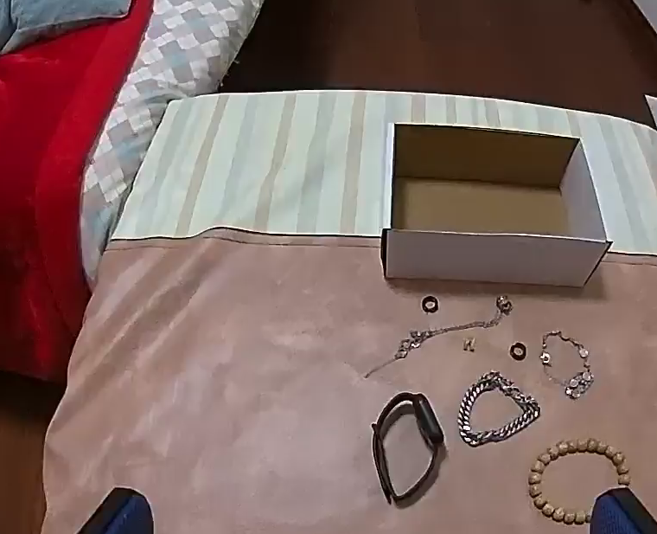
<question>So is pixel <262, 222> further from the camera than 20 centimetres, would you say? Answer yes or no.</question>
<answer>yes</answer>
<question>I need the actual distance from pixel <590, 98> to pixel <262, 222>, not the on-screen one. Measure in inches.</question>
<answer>45.2 inches or so.</answer>
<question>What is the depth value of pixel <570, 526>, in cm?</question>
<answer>32.7 centimetres, roughly.</answer>
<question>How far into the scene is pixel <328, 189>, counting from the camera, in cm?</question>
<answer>Around 51.5 centimetres.</answer>
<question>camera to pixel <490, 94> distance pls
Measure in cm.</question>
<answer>Depth: 126.5 centimetres.</answer>
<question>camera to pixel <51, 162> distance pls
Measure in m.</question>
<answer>Looks like 0.500 metres.</answer>
